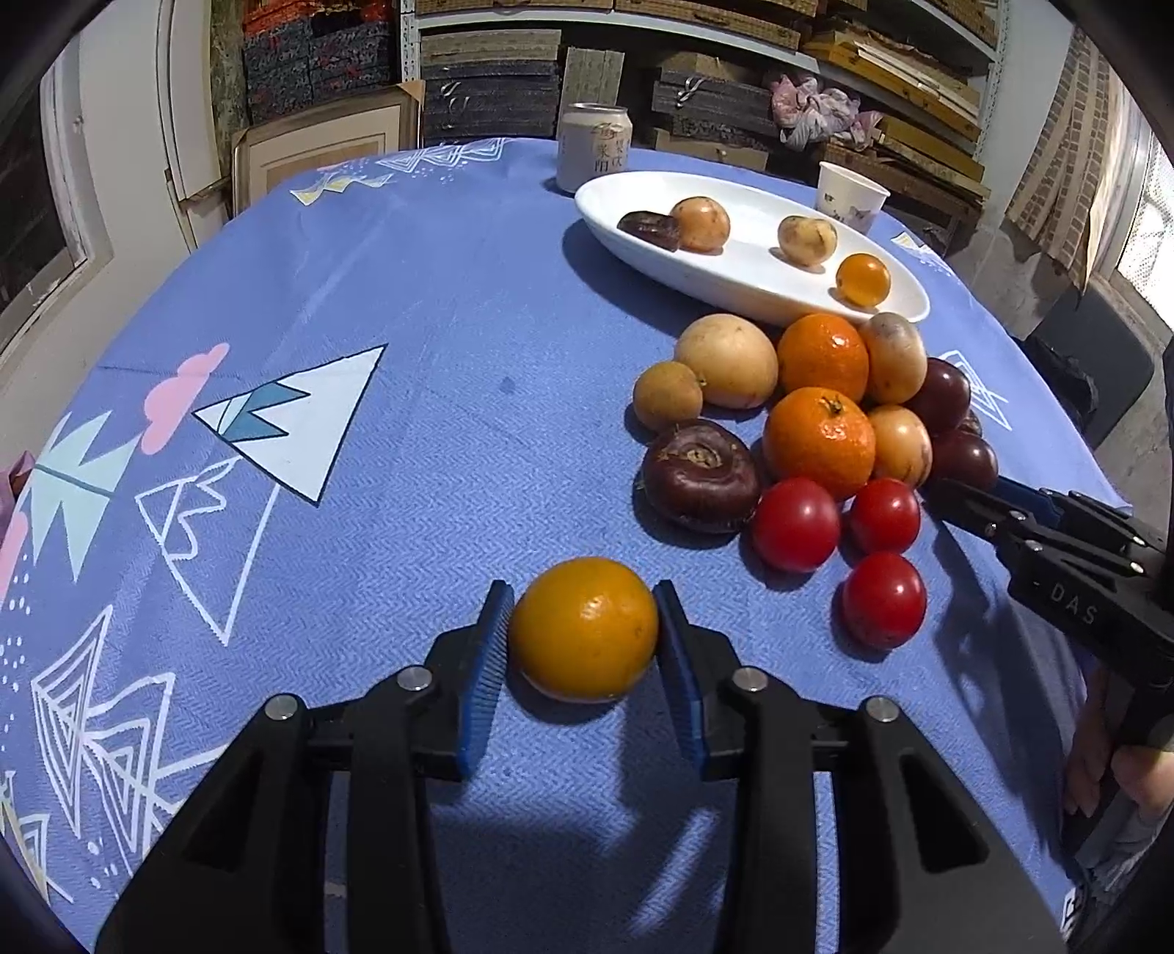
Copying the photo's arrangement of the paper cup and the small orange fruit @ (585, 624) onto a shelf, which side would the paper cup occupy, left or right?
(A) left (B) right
(B)
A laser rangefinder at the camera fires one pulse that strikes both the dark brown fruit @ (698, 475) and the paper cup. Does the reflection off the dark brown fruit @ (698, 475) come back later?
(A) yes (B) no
(B)
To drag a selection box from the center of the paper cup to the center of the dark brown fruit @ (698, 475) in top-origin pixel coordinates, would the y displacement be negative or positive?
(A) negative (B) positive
(B)
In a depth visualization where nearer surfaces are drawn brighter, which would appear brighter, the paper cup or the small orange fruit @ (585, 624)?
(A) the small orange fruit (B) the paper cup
(A)
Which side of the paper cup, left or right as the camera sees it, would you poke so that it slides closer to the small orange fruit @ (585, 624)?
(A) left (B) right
(B)
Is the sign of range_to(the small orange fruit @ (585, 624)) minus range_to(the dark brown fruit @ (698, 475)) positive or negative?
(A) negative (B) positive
(A)
